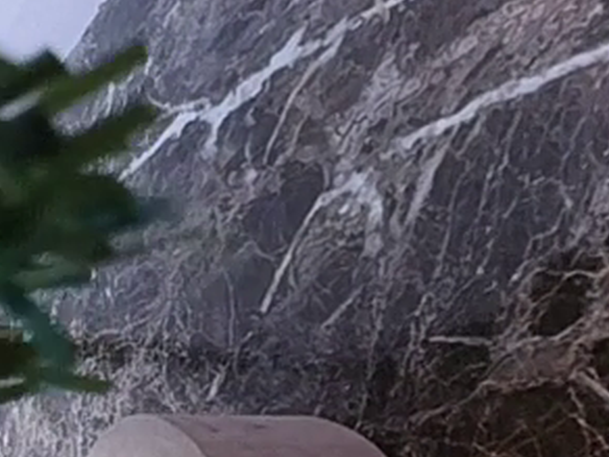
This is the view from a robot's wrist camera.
### Along the viewing direction, how far away is the spot at pixel (186,103)?
A: 46.8 cm B: 28.0 cm C: 16.8 cm
B

### Which object, the spot at pixel (197,236) or the spot at pixel (311,197), has more distance to the camera?
A: the spot at pixel (197,236) B: the spot at pixel (311,197)
A

### Say how far the spot at pixel (186,103) is from the spot at pixel (495,232).
A: 16.4 cm B: 9.2 cm
A

### Is the spot at pixel (495,232) or is the spot at pixel (59,399) the farther one from the camera?
A: the spot at pixel (59,399) B: the spot at pixel (495,232)
A

